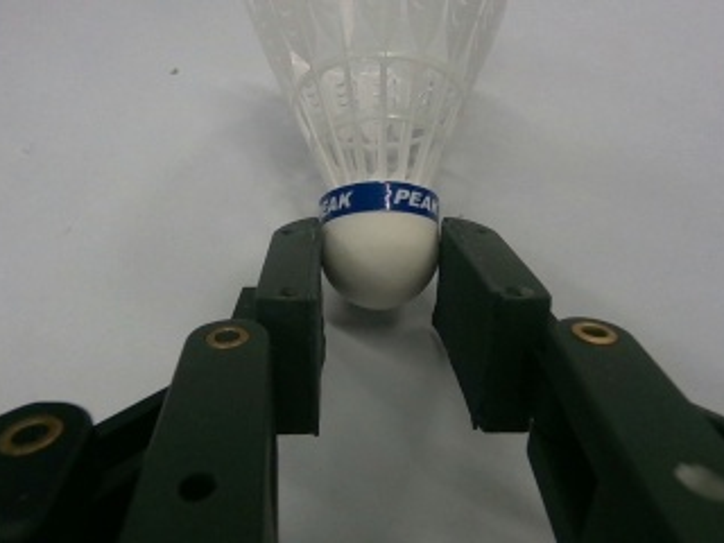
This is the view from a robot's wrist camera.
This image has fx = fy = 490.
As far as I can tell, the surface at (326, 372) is 4.3 in from the camera.
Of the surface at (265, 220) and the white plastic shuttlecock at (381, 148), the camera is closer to the white plastic shuttlecock at (381, 148).
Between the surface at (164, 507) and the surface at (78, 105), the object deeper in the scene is the surface at (78, 105).
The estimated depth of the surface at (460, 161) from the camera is 5.3 in.
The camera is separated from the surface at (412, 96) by 3.8 in.
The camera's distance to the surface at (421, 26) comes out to 3.7 in.
